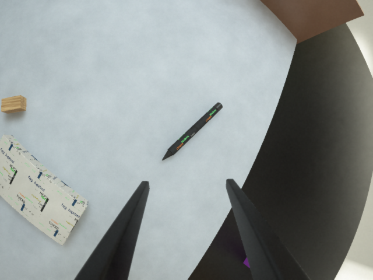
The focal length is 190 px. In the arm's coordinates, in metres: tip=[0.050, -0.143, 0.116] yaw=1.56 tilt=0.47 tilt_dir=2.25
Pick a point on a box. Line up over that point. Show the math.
Box: pixel (38, 192)
Where the gripper would land: (146, 161)
Gap right in the picture ≈ -0.158 m
Gap up in the picture ≈ -0.034 m
Picture right, in the arm's axes = (cos(yaw), sin(yaw)) = (cos(1.56), sin(1.56)) = (0.011, 1.000)
Picture up, in the arm's axes = (-sin(yaw), cos(yaw)) = (-1.000, 0.011)
Move = gap right × picture right + gap up × picture up = -0.158 × (0.011, 1.000) + (-0.034) × (-1.000, 0.011) = (0.032, -0.158) m
Goal = tip + move = (0.050, -0.143) + (0.032, -0.158) = (0.082, -0.301) m
Distance to move = √(0.032² + (-0.158)²) = 0.161 m
Lined up already (within 0.02 m)? 0.161 ≥ 0.02, so no
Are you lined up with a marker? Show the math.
Marker: pixel (193, 130)
Where the gripper would land: (146, 161)
Gap right in the picture ≈ 0.070 m
Gap up in the picture ≈ 0.044 m
Picture right, in the arm's axes = (cos(yaw), sin(yaw)) = (cos(1.56), sin(1.56)) = (0.011, 1.000)
Picture up, in the arm's axes = (-sin(yaw), cos(yaw)) = (-1.000, 0.011)
Move = gap right × picture right + gap up × picture up = 0.070 × (0.011, 1.000) + 0.044 × (-1.000, 0.011) = (-0.043, 0.070) m
Goal = tip + move = (0.050, -0.143) + (-0.043, 0.070) = (0.007, -0.073) m
Distance to move = √((-0.043)² + 0.070²) = 0.082 m
Lined up (within 0.02 m)? 0.082 ≥ 0.02, so no
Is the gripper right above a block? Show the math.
Block: pixel (13, 104)
Where the gripper would land: (146, 161)
Gap right in the picture ≈ -0.199 m
Gap up in the picture ≈ 0.084 m
Picture right, in the arm's axes = (cos(yaw), sin(yaw)) = (cos(1.56), sin(1.56)) = (0.011, 1.000)
Picture up, in the arm's axes = (-sin(yaw), cos(yaw)) = (-1.000, 0.011)
Move = gap right × picture right + gap up × picture up = -0.199 × (0.011, 1.000) + 0.084 × (-1.000, 0.011) = (-0.086, -0.198) m
Goal = tip + move = (0.050, -0.143) + (-0.086, -0.198) = (-0.036, -0.341) m
Distance to move = √((-0.086)² + (-0.198)²) = 0.216 m
Lined up (within 0.02 m)? 0.216 ≥ 0.02, so no
